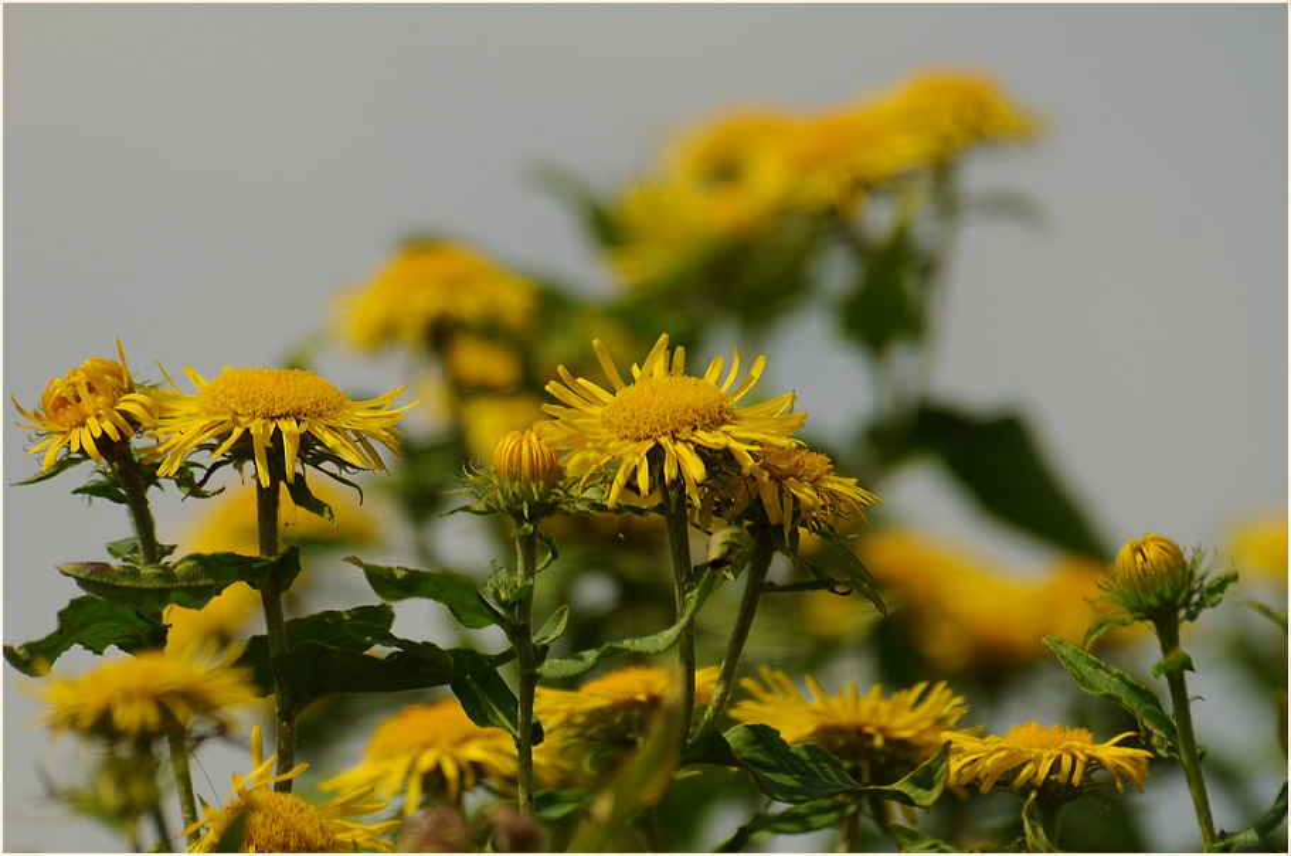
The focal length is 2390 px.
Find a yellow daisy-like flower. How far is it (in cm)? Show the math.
Location: (661, 421)
Edges: (536, 427), (805, 415)
Size in pixels = √((805 − 536)² + (427 − 415)²) = 269 px
Real size ≈ 3.6 cm
Depth = focal length × real size ÷ size in pixels = 2390 × 3.6 ÷ 269 = 32.0 cm
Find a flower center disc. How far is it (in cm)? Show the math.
Location: (272, 394)
Edges: (200, 391), (349, 398)
Size in pixels = √((349 − 200)² + (398 − 391)²) = 149 px
Real size ≈ 2.0 cm
Depth = focal length × real size ÷ size in pixels = 2390 × 2.0 ÷ 149 = 32.1 cm
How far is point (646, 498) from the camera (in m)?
0.323
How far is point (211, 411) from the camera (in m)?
0.318
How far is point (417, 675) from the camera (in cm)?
31.8
